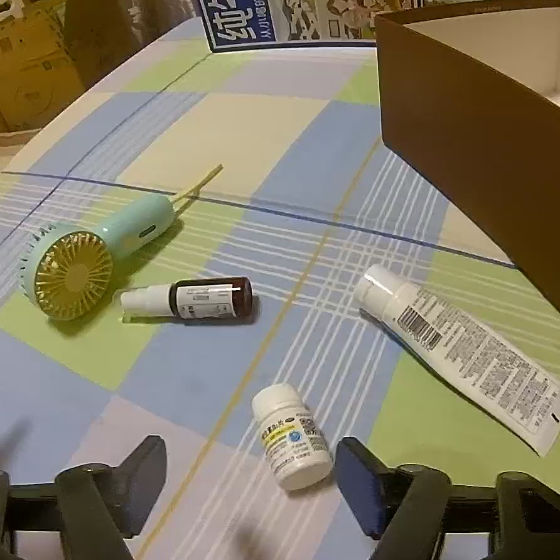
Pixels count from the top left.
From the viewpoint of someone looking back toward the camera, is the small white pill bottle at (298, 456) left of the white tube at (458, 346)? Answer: no
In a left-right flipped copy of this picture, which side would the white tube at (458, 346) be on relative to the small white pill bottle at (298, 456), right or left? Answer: left
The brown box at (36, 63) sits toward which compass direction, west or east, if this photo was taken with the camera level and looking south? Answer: east
